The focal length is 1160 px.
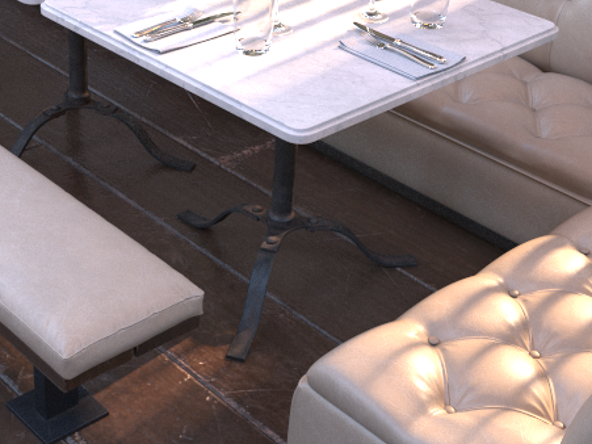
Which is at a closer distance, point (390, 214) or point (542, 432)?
point (542, 432)

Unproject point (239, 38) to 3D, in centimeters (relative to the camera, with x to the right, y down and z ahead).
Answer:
(-11, -35, 223)

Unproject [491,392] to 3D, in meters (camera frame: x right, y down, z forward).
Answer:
(0.32, 0.28, 2.03)

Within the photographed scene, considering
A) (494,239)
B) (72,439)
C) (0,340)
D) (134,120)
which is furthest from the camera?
(134,120)

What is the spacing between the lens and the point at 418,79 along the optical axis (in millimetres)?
2202

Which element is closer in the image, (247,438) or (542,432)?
(542,432)

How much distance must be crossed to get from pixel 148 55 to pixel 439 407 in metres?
0.84

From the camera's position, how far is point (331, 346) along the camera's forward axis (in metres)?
2.60

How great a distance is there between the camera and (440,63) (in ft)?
7.41

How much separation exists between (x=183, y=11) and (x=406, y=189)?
967 mm

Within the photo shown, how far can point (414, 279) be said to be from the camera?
9.34 ft

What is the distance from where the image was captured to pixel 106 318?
1.97 metres

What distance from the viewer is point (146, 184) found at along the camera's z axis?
313cm

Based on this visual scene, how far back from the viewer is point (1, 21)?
4029 mm

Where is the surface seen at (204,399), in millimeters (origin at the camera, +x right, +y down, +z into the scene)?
(-190, 363, 2410)

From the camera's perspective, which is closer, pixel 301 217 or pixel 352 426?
pixel 352 426

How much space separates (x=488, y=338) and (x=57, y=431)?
84 centimetres

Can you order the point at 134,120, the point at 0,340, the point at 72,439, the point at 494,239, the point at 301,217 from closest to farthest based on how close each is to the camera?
the point at 72,439 → the point at 0,340 → the point at 301,217 → the point at 494,239 → the point at 134,120

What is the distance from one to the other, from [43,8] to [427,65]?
82 centimetres

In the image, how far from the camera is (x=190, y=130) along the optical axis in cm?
341

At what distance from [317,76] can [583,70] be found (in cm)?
120

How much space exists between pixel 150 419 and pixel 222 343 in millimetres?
291

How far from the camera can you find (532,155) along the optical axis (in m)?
2.81
